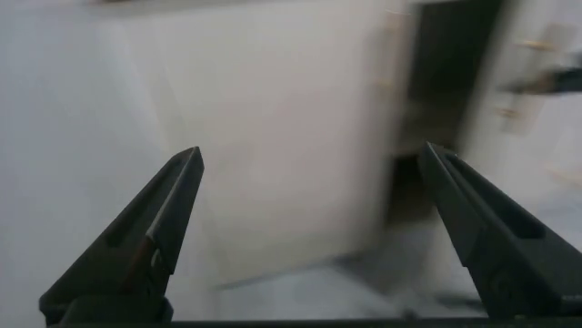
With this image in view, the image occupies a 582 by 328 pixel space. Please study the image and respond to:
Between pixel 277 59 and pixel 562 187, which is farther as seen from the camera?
pixel 562 187

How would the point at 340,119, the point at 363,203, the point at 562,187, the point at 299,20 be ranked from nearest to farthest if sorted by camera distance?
the point at 299,20
the point at 340,119
the point at 363,203
the point at 562,187

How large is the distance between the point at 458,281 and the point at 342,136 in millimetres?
612

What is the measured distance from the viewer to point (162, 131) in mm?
457

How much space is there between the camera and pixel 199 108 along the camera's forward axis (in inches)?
17.75

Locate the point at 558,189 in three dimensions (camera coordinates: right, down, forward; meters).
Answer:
(0.830, 0.067, 0.892)

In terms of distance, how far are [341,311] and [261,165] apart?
0.498 meters

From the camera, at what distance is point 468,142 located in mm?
652

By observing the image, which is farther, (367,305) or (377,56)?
(367,305)

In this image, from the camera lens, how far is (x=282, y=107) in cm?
48.5

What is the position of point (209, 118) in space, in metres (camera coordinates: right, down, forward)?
(-0.125, -0.076, 0.465)

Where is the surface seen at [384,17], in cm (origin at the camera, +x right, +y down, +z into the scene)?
(13.8, -21.7, 42.6)

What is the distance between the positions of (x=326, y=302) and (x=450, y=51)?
0.673 meters

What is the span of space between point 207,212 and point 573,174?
3.418ft

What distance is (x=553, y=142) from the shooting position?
0.740 metres

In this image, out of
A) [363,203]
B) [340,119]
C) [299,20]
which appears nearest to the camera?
[299,20]

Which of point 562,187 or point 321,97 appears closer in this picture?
point 321,97

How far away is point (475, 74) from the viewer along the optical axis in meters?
0.533

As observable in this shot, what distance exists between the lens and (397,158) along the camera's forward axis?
0.626 meters

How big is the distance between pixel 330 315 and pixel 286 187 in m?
0.424

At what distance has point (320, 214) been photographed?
676 mm

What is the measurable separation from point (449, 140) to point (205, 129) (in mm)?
509

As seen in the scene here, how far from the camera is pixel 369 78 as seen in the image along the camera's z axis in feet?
1.613
